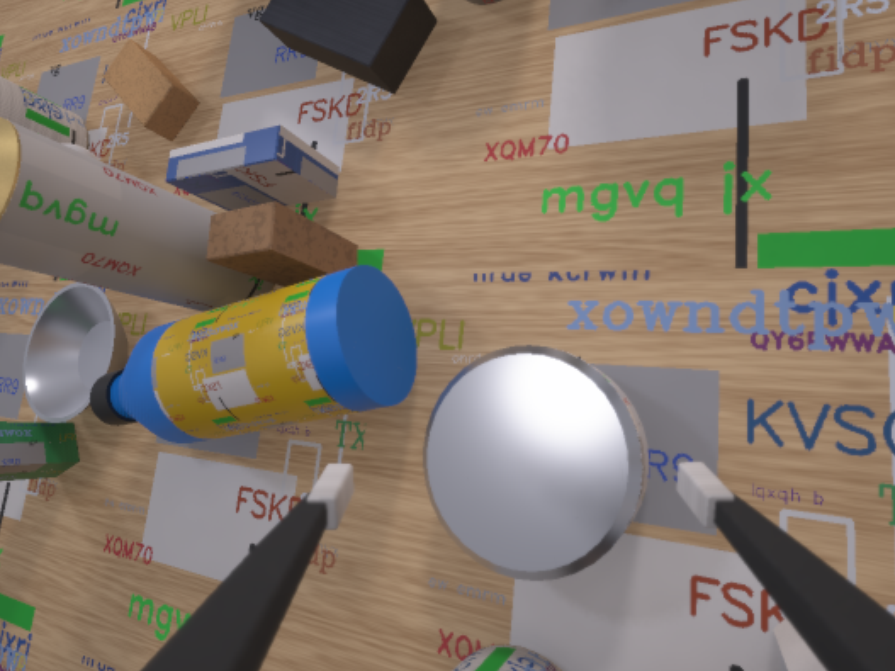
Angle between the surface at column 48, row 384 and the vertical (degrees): 43
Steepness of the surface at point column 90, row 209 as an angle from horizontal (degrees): 90
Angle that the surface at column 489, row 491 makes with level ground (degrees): 0
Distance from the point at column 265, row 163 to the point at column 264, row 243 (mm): 56
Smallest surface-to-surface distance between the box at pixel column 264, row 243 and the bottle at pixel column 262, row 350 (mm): 8
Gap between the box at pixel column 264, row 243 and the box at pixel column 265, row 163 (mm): 30
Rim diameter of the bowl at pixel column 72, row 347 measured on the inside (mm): 82
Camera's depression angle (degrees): 62
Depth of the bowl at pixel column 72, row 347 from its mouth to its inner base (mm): 20
